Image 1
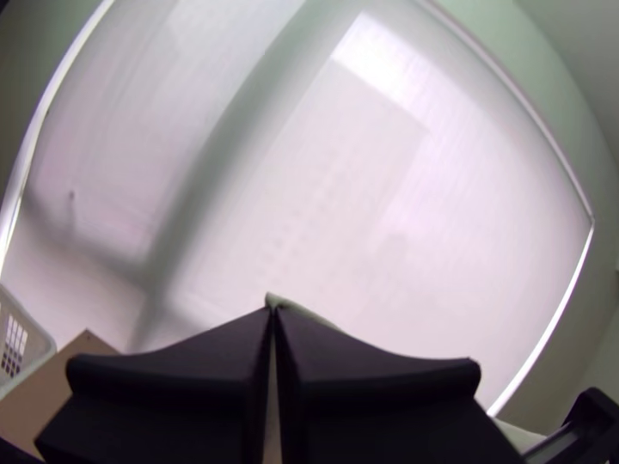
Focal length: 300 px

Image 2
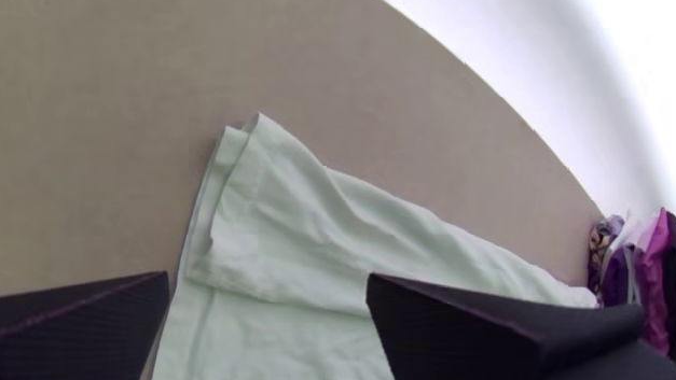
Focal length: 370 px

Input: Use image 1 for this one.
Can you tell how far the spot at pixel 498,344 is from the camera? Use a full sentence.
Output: The z-distance from the camera to the spot at pixel 498,344 is 33.2 inches.
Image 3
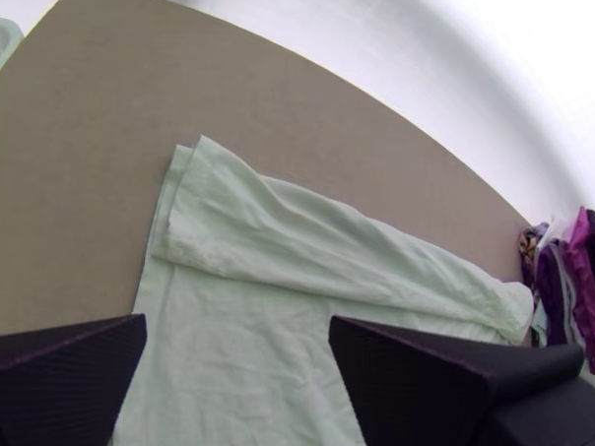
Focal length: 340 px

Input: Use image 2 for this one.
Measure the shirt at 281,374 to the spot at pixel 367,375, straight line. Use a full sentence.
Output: The direct distance between the shirt at 281,374 and the spot at pixel 367,375 works out to 3.1 inches.
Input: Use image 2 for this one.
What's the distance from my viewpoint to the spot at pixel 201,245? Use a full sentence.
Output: From the lens, the spot at pixel 201,245 is about 9.0 inches away.
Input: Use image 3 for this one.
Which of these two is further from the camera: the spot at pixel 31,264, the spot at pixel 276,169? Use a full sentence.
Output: Of the spot at pixel 31,264 and the spot at pixel 276,169, the more distant from the viewpoint is the spot at pixel 276,169.
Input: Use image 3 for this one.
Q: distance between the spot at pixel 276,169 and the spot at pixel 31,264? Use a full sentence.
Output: In the real scene, the spot at pixel 276,169 and the spot at pixel 31,264 are separated by 9.8 inches, point to point.
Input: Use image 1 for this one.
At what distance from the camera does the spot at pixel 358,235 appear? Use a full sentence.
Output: Looking through the camera, the spot at pixel 358,235 is about 27.3 inches away.
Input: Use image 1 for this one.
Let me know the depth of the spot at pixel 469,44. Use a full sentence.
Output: Looking through the camera, the spot at pixel 469,44 is about 25.5 inches away.
